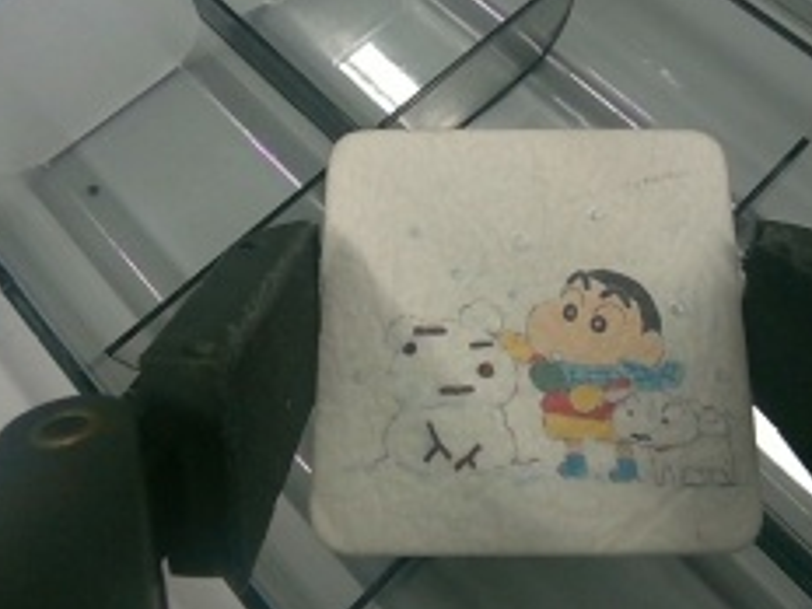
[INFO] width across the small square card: 5.0 cm
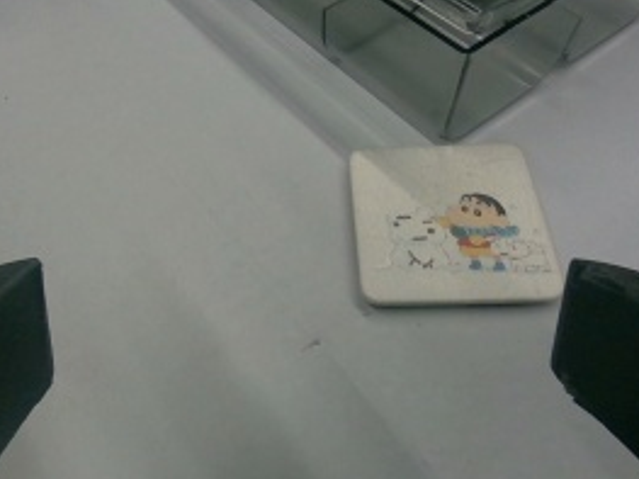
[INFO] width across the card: 5.8 cm
